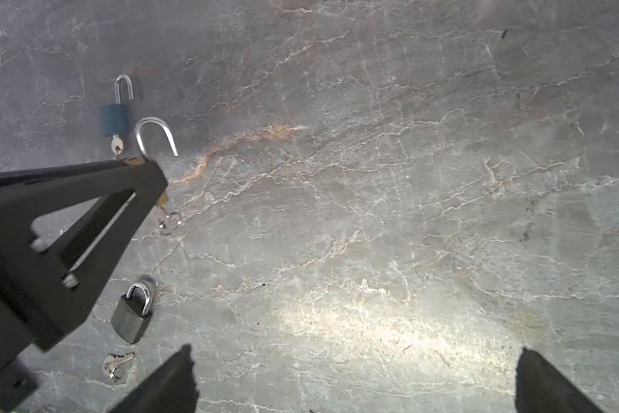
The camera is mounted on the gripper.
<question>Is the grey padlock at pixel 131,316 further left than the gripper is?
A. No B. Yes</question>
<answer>B.</answer>
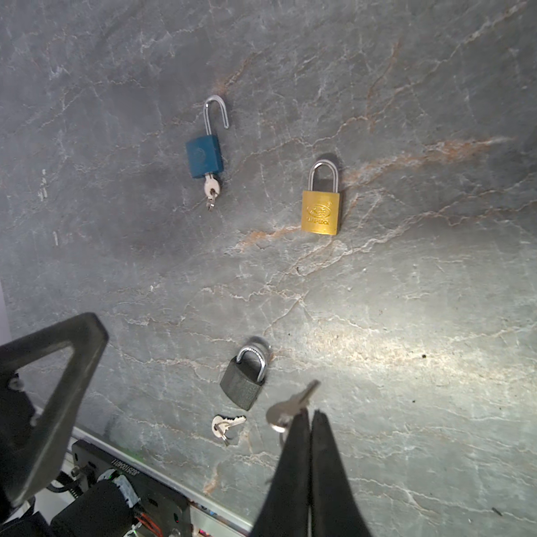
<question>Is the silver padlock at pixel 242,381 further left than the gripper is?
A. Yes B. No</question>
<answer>A.</answer>
